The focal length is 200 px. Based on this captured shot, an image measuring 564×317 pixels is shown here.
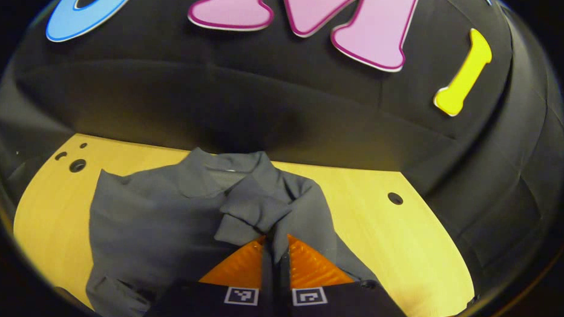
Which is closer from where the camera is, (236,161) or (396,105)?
(396,105)

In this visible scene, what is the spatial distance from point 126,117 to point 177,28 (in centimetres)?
25.4

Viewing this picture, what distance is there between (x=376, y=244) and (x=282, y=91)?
369 millimetres

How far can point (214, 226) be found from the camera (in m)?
0.275

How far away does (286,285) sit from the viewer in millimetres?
76

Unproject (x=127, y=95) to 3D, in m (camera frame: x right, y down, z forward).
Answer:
(-0.295, -0.133, 0.263)

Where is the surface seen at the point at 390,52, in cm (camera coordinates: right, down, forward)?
(18.0, -19.4, 23.5)

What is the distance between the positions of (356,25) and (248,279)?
33.9cm

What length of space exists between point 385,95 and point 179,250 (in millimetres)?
448

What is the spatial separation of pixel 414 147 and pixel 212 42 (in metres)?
0.542

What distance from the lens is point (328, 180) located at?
46.7 cm

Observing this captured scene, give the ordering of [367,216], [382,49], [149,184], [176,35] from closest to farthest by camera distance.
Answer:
1. [176,35]
2. [382,49]
3. [149,184]
4. [367,216]

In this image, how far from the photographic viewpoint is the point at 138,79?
0.240 meters

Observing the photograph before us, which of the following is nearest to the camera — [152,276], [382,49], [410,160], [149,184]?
[152,276]

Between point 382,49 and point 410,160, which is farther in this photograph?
point 410,160

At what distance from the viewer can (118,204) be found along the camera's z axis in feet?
0.785

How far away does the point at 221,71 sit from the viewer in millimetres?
256

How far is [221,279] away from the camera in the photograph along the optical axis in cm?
7.9

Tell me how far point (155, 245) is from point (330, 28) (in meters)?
0.437

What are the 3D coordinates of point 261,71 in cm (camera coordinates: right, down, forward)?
(-3.0, -14.8, 26.4)

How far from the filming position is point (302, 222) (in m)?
0.286

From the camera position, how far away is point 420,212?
400mm

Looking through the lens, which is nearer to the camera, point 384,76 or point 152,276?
point 152,276
